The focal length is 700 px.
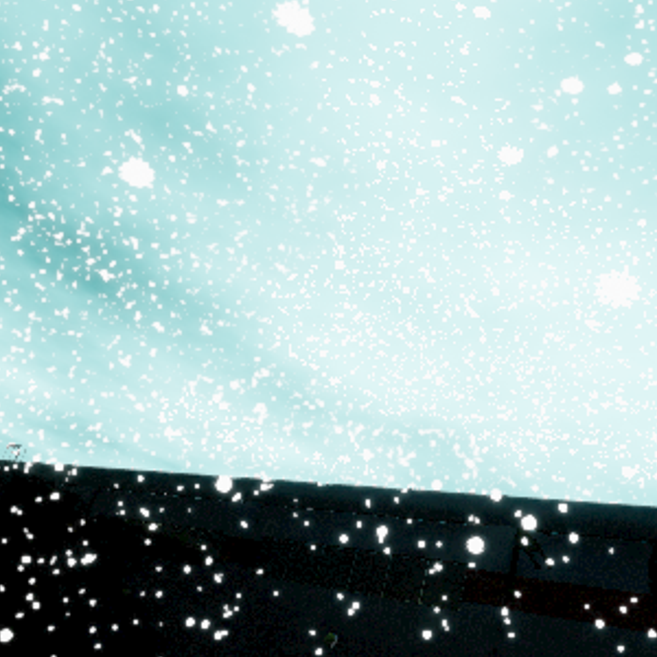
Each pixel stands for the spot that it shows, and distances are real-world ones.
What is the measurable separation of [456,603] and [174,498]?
15023mm

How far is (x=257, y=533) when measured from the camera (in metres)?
27.9

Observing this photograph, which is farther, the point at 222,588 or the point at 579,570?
the point at 222,588

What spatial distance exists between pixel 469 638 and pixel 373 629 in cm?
362

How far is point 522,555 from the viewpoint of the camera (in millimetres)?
20977

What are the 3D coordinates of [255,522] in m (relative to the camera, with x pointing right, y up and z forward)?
(-2.75, -7.92, 28.05)

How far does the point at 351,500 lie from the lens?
2580 centimetres

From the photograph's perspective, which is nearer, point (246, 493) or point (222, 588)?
point (222, 588)

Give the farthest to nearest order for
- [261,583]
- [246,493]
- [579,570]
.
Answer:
[246,493]
[261,583]
[579,570]

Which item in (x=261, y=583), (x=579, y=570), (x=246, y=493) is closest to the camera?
(x=579, y=570)

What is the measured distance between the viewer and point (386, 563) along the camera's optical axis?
2384cm

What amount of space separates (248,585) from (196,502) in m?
5.44

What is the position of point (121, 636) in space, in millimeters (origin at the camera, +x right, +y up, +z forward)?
(-8325, -12927, 29679)

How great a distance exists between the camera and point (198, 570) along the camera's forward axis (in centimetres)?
2871

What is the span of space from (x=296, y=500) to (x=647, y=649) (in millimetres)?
13241

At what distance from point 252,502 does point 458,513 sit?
9.41 metres

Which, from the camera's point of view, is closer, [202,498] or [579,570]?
[579,570]

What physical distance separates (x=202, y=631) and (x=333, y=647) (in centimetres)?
597

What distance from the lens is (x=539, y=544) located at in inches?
819

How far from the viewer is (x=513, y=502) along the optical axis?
71.8 feet

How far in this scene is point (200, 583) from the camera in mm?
28252

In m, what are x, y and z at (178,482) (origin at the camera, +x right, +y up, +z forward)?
(-6.47, -7.15, 32.02)

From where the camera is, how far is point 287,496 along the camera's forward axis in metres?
27.8
